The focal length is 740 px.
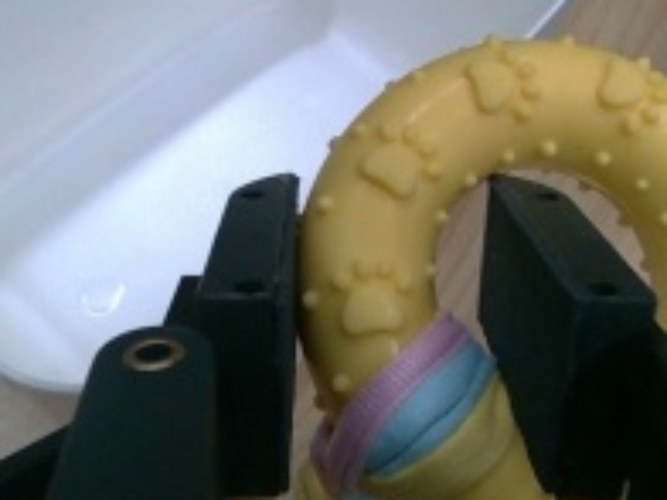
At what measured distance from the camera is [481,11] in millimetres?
335

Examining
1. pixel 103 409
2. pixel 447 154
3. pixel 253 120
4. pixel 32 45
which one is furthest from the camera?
pixel 253 120

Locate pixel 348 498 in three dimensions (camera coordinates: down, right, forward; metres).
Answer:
(0.027, 0.002, 0.082)

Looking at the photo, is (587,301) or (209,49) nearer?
(587,301)

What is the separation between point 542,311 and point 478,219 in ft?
0.974

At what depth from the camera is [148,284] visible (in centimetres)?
32.9

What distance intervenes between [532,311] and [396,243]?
1.7cm

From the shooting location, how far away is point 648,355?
71 mm

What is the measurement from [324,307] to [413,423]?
0.015 metres

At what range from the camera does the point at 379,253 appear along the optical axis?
8.0 cm

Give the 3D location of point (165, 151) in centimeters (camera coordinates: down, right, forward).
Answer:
(-4.9, -8.3, 35.8)

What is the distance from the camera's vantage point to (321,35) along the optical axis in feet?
1.315

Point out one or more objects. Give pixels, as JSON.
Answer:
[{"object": "ring", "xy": [372, 250]}]

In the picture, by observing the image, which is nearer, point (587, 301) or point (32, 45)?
point (587, 301)

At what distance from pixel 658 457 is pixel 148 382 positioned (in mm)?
47

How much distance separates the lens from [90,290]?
325 millimetres

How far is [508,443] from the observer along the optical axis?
80 mm

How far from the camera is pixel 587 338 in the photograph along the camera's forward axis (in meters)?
0.072
